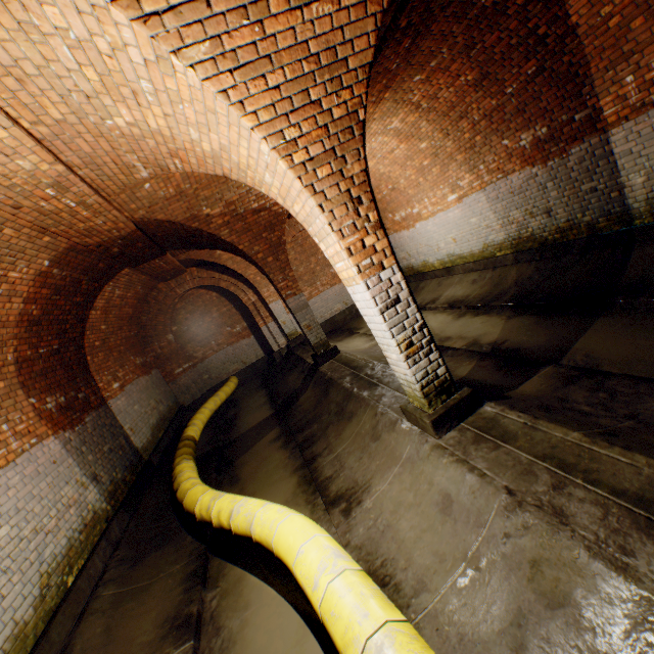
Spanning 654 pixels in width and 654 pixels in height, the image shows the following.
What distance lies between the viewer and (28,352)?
5230 millimetres

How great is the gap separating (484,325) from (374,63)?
16.1 feet

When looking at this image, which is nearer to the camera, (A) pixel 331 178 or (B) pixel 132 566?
(A) pixel 331 178

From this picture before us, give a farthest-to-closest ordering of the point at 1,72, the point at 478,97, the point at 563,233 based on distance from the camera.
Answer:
the point at 563,233 → the point at 478,97 → the point at 1,72

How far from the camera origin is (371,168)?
941 cm

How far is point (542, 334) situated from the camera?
5180 millimetres

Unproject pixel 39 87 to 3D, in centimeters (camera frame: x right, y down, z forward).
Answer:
(-214, -178, 243)

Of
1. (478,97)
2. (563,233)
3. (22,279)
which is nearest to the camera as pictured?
(22,279)

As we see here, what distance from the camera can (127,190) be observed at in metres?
4.59

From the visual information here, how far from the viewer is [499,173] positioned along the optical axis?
22.7ft

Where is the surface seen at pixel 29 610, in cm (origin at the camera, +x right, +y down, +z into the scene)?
(-313, 298, 344)

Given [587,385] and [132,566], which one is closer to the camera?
[587,385]

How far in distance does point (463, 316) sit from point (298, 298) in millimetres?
3942

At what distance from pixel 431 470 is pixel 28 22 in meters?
4.42

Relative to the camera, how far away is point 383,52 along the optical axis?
4.52 m

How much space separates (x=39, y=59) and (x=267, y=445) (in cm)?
619

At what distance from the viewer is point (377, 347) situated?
8.17 metres

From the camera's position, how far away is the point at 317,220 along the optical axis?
3.12m

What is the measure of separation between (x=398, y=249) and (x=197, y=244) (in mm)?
7100

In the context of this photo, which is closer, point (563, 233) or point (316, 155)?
point (316, 155)

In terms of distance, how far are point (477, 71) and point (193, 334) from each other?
11.4m

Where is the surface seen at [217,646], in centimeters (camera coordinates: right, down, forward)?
(-104, 302, 309)

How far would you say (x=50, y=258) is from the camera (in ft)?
16.5
